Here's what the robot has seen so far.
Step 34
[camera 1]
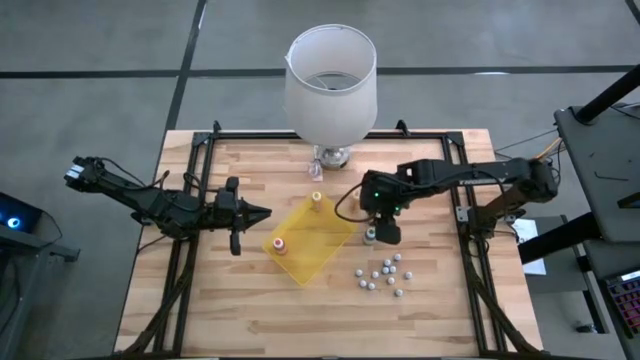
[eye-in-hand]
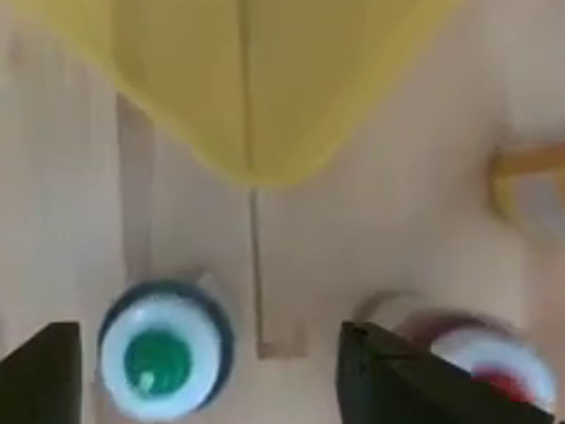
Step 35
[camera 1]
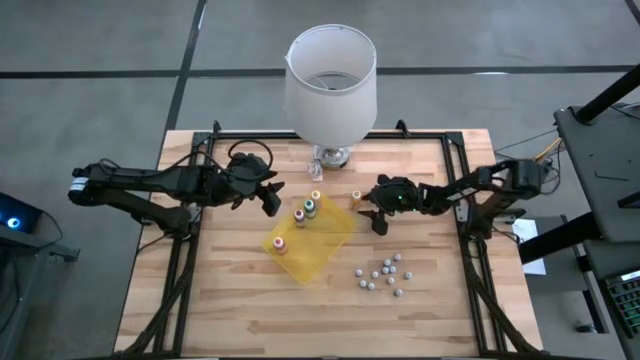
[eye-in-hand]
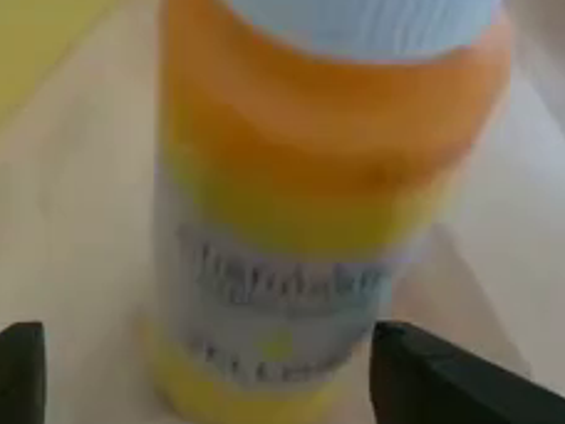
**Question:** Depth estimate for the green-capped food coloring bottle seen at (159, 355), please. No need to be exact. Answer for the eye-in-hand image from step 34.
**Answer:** Roughly 18 centimeters from the viewpoint.

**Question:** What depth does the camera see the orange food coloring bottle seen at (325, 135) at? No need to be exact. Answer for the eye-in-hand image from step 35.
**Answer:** That's 7 centimeters.

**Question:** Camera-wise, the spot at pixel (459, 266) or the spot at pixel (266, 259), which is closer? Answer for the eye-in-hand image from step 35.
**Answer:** the spot at pixel (266, 259)

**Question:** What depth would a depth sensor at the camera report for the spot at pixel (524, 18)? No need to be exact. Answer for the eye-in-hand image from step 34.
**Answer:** It's about 29 centimeters away.

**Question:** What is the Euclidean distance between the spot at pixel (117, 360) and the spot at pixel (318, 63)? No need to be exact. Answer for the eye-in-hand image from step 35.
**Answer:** My estimate is 8 centimeters.

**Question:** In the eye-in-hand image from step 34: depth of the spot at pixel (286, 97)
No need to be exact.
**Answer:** Maybe 28 centimeters.

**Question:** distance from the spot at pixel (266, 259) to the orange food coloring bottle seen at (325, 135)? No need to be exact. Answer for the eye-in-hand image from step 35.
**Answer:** 2 centimeters

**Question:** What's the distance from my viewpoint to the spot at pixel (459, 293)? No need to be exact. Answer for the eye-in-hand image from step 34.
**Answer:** Roughly 28 centimeters from the viewpoint.

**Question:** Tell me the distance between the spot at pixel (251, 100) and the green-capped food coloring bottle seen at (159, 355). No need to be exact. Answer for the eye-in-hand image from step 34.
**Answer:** Roughly 12 centimeters in a straight line.

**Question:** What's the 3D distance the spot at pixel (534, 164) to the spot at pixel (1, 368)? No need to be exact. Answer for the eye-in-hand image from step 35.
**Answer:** My estimate is 13 centimeters.

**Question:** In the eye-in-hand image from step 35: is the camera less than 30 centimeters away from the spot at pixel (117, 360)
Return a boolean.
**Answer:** True

